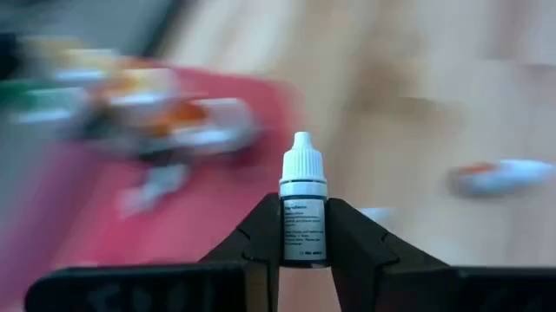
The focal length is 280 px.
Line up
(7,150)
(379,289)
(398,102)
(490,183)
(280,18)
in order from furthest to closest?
1. (7,150)
2. (280,18)
3. (398,102)
4. (490,183)
5. (379,289)

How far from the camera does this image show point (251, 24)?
292mm

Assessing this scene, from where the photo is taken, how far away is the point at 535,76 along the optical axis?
198mm

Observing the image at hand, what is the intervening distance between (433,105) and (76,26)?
0.45 metres

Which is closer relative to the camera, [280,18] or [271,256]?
[271,256]

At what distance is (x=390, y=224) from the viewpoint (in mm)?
192

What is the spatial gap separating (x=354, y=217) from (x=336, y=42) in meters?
0.21

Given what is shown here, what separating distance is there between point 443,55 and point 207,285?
0.25 metres

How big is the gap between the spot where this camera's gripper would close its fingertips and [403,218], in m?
0.11

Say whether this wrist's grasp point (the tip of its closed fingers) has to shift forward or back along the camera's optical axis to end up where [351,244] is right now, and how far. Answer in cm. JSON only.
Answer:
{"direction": "back", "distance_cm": 3.2}

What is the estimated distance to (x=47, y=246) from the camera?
0.24 m

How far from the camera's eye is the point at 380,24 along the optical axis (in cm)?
24.9

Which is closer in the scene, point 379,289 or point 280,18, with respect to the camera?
point 379,289

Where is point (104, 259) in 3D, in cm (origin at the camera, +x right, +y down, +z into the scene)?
(-15.4, 8.9, 24.4)

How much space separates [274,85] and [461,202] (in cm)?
17.4

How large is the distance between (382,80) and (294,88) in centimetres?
7.4

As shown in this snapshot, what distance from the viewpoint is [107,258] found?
0.24 metres

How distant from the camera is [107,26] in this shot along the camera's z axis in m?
0.36

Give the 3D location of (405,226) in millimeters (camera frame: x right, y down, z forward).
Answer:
(84, 46, 189)

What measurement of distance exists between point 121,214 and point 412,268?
264 millimetres

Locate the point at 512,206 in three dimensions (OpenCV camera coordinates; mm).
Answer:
(146, 30, 175)

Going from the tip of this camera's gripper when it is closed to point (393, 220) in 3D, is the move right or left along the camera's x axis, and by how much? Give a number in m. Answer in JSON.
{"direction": "right", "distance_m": 0.068}

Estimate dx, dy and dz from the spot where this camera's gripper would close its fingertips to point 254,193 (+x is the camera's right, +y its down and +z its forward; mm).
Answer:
(-30, 9, 117)

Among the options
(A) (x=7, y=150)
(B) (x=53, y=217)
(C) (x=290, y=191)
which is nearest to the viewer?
(C) (x=290, y=191)

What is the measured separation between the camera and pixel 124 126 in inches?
9.05

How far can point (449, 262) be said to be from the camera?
0.17 metres

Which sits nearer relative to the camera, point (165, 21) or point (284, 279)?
point (284, 279)
